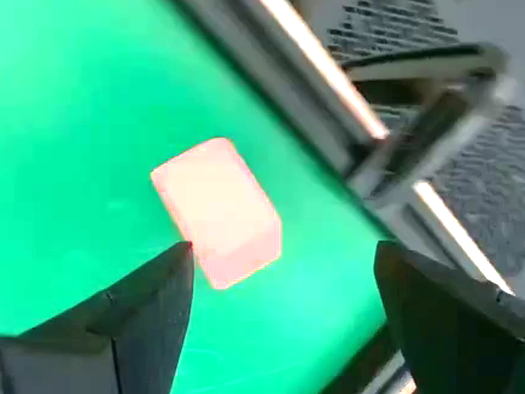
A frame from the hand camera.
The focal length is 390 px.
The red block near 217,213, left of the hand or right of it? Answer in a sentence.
In this image, the red block near 217,213 sits on the gripper's left.
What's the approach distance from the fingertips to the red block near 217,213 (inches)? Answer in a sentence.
The along-axis distance from the fingertips to the red block near 217,213 works out to 1.1 inches.
